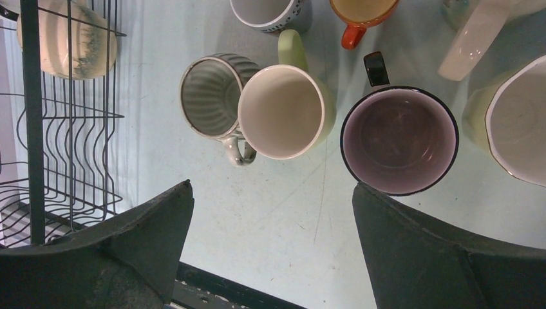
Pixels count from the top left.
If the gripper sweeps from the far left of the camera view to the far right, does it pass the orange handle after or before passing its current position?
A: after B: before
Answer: A
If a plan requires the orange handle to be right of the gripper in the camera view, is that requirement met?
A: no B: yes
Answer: B
